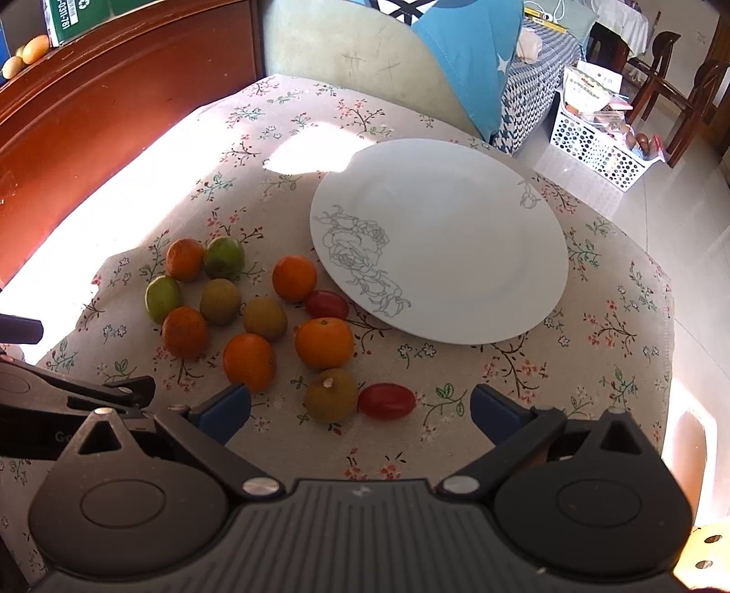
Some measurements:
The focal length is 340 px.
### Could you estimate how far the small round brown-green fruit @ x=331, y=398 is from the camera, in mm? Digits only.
168

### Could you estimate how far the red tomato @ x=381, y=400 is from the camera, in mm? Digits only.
177

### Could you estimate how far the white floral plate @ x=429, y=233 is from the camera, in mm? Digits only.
250

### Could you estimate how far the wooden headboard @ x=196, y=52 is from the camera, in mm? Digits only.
281

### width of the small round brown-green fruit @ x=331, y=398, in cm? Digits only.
2.9

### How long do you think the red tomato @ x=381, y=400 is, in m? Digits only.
0.031

